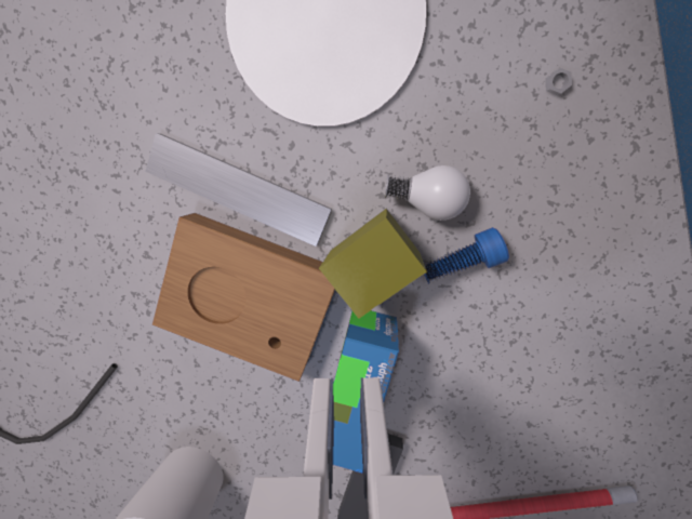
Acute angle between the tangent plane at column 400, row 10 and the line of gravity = 90°
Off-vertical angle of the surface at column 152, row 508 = 2°
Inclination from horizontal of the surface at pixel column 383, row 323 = 90°
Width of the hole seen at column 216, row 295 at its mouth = 3 cm
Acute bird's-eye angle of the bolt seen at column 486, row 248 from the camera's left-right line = 24°
